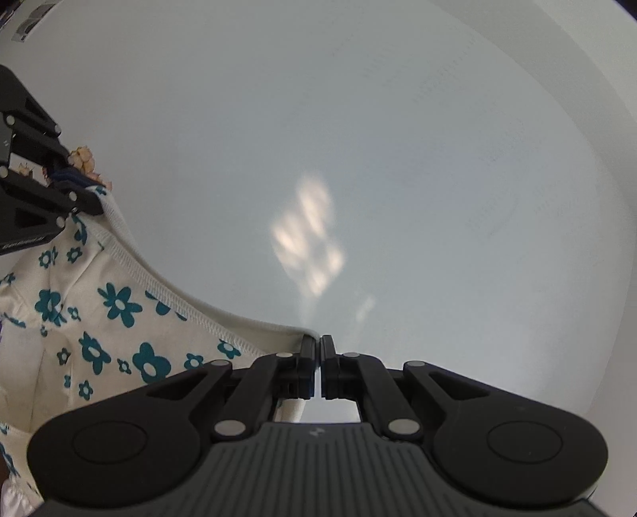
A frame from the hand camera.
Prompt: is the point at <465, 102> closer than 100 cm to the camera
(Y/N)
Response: Y.

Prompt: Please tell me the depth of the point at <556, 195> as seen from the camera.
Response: 63.0 cm.

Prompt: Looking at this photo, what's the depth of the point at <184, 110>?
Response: 59.3 cm.

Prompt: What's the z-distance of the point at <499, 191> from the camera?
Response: 63.9 cm.

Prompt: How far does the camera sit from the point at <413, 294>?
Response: 68.5 cm.

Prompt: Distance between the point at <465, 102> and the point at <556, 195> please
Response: 38.2 cm.

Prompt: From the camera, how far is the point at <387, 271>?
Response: 67.7 cm.

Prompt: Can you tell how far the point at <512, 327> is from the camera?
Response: 71.1 cm.

